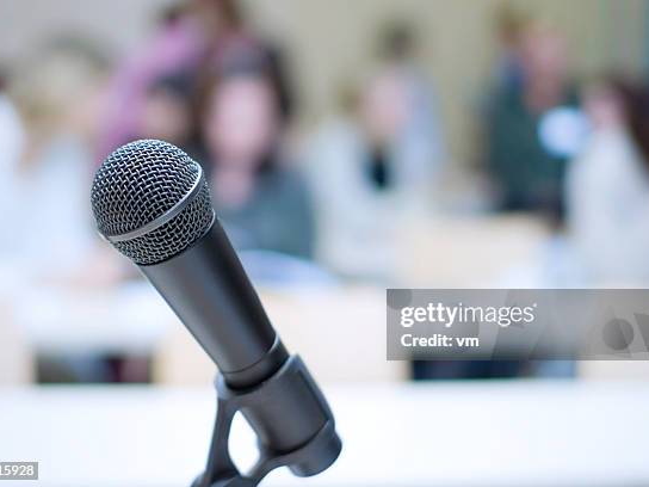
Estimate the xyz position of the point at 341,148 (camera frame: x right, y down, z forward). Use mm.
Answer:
(64, -353, 3377)

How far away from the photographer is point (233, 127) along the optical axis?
174 centimetres

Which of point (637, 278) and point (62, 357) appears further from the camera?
point (62, 357)

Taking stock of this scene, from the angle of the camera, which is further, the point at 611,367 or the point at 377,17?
the point at 377,17

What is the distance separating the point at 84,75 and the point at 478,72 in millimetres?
2813

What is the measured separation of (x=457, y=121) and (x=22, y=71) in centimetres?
261

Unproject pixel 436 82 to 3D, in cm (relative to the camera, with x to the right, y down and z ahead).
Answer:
(55, -79, 446)

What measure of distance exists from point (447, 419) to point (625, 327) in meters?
0.16

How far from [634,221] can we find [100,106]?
118cm

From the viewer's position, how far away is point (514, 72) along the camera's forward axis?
3902 mm

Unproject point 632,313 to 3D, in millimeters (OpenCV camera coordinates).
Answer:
(209, 47, 616)

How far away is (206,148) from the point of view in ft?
5.71

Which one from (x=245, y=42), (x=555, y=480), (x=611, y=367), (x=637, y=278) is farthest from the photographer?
(x=245, y=42)

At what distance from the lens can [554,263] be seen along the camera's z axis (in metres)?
1.75

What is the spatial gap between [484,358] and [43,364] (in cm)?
122

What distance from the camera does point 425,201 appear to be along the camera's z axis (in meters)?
3.74

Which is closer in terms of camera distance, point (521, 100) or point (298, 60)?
point (521, 100)

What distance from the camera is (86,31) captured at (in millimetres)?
3992

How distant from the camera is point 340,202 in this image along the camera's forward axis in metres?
3.25

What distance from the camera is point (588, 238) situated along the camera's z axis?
1.67 metres

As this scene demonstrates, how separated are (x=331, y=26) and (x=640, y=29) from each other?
11.8ft

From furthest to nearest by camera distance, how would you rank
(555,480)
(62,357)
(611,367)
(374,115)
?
(374,115)
(62,357)
(611,367)
(555,480)

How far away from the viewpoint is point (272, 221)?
6.06ft
